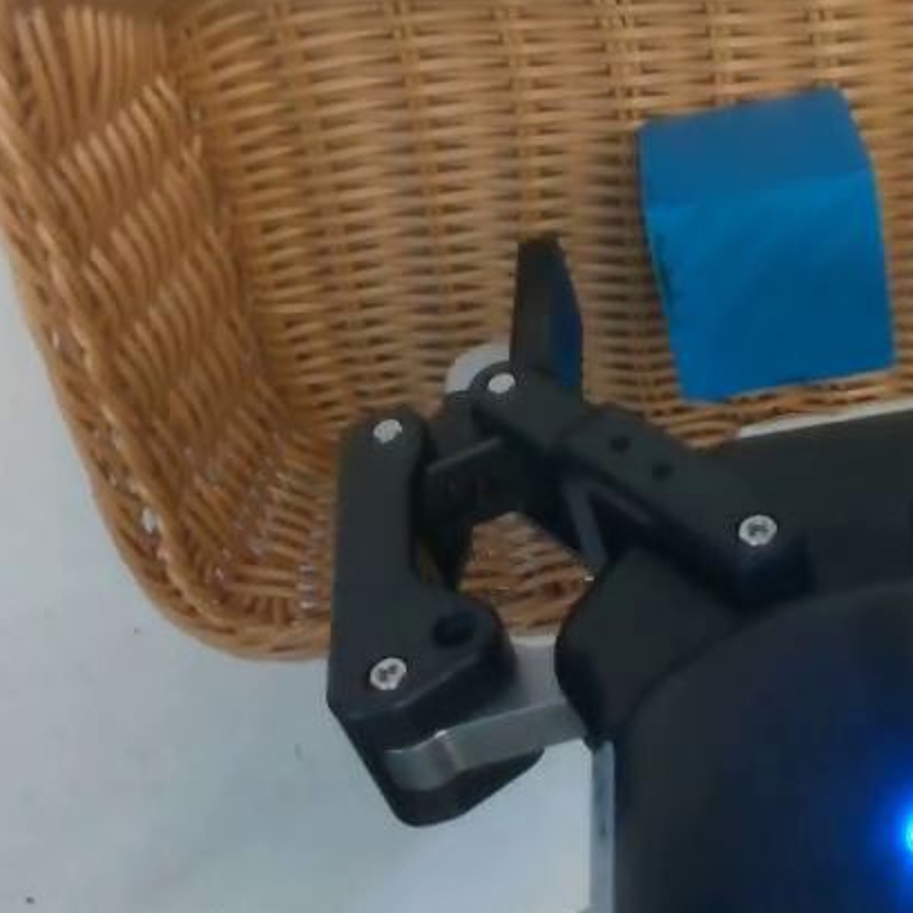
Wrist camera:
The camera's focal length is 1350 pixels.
Tell me how wide the blue cube at 764,237 is. Tell me briefly.
Answer: I'd put it at 4.9 cm.
Report the point-to-point distance between the blue cube at 764,237 and the basket at 123,184. Tell me briefly.
Answer: Just about 14.4 cm.
